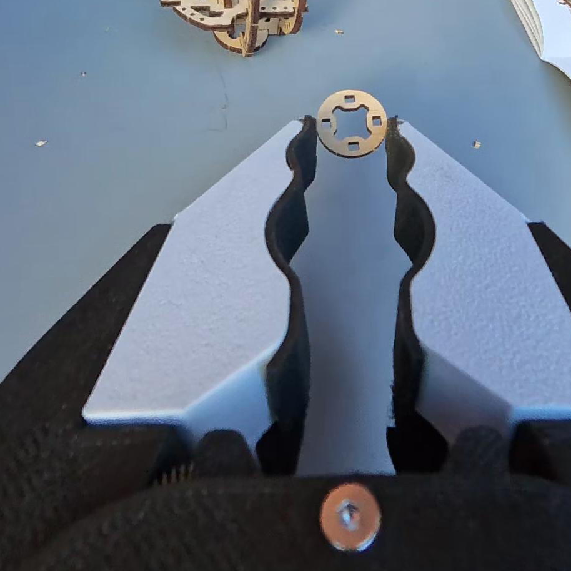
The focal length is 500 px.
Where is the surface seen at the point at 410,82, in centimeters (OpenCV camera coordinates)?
(5.4, -8.8, 19.8)

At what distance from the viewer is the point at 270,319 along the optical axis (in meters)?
0.080

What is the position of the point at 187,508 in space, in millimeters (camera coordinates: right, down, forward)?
(-9, 21, 60)

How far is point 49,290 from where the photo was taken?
160 mm

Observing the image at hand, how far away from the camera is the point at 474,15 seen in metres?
0.214

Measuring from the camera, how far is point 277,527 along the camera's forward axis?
0.057m

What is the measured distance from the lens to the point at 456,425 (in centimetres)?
7.5

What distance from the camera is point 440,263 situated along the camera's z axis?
0.275ft

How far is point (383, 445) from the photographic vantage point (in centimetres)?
15.9

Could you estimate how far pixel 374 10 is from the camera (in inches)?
8.17

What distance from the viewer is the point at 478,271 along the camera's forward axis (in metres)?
0.082
